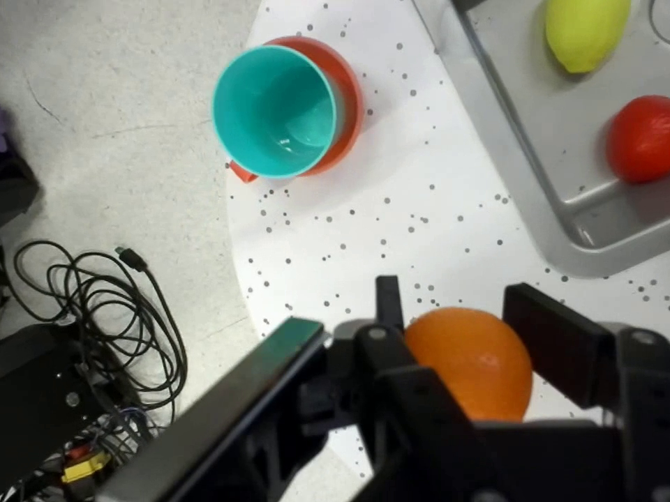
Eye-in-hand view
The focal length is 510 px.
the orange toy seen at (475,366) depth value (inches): 5
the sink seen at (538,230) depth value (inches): 10
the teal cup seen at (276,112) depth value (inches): 10
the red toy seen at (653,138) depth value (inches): 10
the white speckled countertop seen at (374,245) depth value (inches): 11
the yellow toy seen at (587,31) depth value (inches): 10
